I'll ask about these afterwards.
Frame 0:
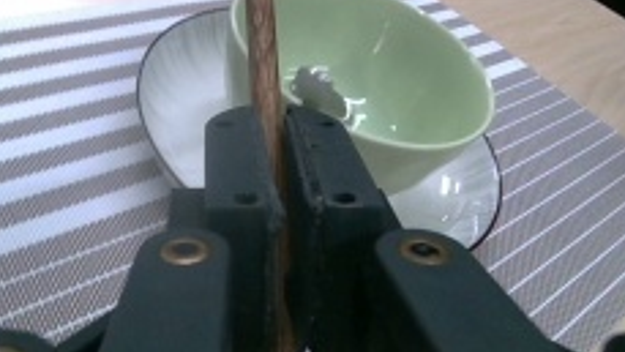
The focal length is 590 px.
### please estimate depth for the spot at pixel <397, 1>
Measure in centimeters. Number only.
30.7

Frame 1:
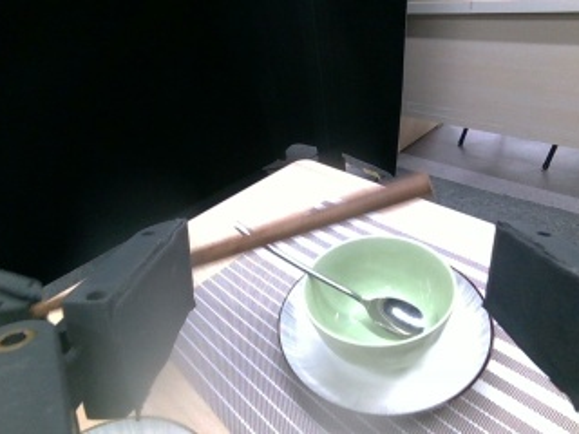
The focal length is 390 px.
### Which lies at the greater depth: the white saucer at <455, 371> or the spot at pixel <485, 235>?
spot at pixel <485, 235>

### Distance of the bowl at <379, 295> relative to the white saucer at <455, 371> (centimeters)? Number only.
9.3

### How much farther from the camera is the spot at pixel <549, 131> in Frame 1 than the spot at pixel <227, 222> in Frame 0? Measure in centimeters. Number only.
126.9

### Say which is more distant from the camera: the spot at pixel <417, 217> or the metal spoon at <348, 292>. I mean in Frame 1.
spot at pixel <417, 217>

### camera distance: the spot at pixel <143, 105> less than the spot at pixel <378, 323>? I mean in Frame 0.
no

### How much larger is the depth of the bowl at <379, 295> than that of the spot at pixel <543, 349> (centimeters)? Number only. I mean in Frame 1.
28.8

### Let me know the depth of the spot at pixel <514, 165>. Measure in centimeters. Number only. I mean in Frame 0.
37.7

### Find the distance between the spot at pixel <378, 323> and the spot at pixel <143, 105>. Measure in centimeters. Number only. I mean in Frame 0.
20.1

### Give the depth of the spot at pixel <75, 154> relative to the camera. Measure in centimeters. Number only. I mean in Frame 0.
25.7

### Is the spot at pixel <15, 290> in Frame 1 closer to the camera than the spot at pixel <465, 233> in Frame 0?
yes

